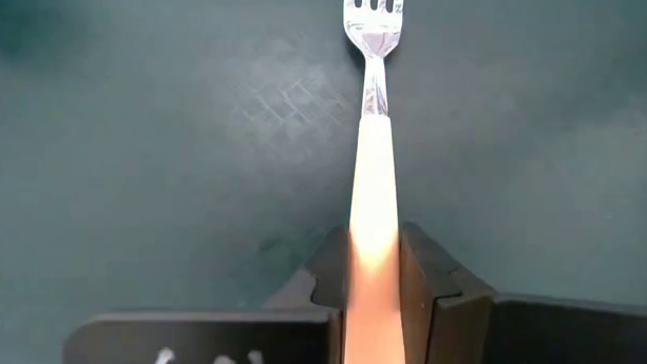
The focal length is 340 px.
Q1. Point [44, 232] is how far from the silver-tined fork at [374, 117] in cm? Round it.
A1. 13 cm

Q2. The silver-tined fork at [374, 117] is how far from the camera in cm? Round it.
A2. 11 cm

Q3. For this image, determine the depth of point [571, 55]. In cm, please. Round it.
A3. 13 cm

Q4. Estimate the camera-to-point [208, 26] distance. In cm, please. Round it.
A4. 13 cm

